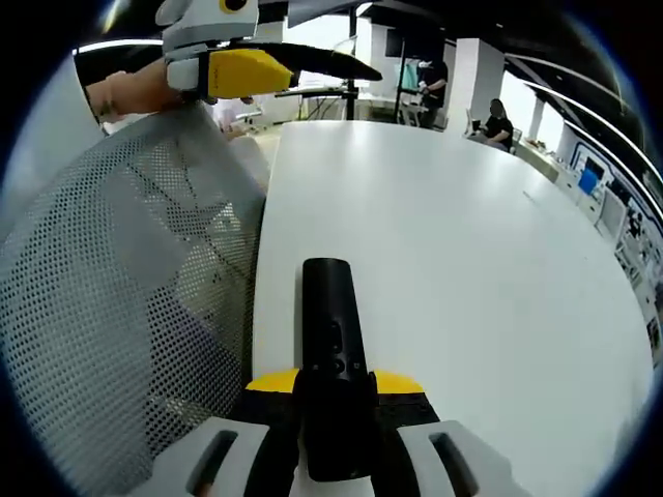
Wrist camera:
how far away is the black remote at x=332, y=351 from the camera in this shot 11.3 centimeters
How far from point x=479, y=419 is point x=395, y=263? 14.8 centimeters
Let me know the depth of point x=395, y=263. 18.8 centimeters
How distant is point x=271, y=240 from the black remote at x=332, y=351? 12.9 centimeters
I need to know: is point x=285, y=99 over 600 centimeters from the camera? nope
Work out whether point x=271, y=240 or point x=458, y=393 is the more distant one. point x=271, y=240
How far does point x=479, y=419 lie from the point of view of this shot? 9.4 centimeters
